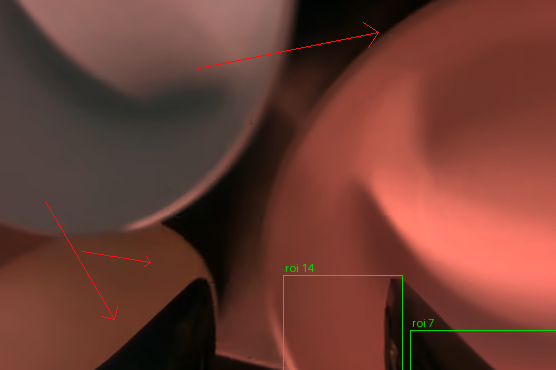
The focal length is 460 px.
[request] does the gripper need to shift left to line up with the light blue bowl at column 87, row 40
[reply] yes
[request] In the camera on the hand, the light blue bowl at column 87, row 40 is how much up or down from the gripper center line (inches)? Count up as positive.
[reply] 1.7
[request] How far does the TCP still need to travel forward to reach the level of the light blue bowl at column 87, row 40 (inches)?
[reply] 2.6
